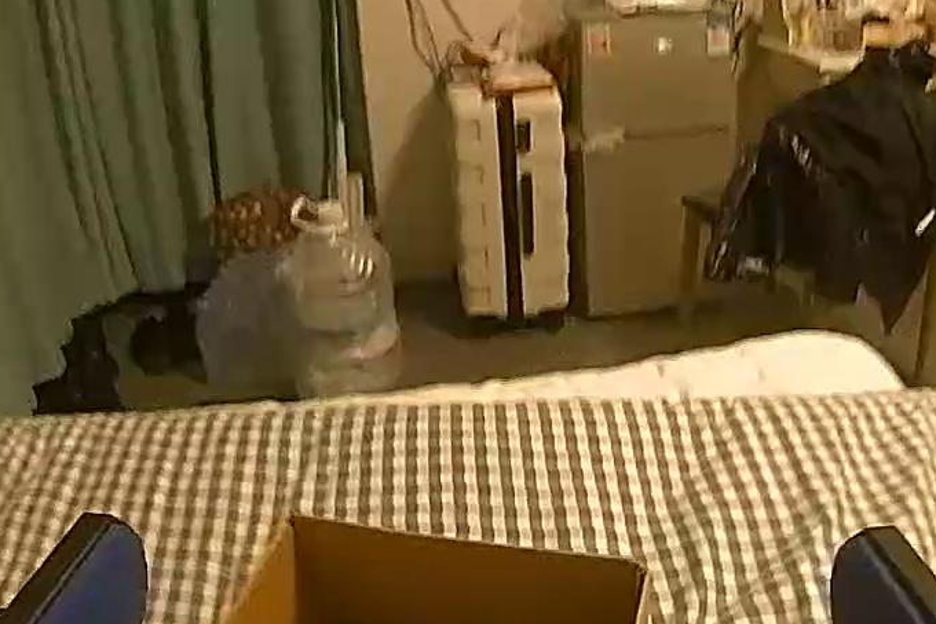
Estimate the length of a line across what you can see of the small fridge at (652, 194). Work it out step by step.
Real size ≈ 79.4 cm
Endpoints: (646, 10), (657, 309)
Size in the image = √((657 - 646)² + (309 - 10)²) = 299 px
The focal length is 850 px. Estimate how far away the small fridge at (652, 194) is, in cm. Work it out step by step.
Depth = focal length × real size / size in the image = 850 × 79.4 / 299 = 225.7 cm
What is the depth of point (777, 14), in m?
2.23
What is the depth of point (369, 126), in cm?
240.8
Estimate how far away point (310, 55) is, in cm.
236.4
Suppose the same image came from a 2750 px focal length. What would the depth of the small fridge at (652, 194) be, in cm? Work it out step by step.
Depth = focal length × real size / size in the image = 2750 × 79.4 / 299 = 730.3 cm
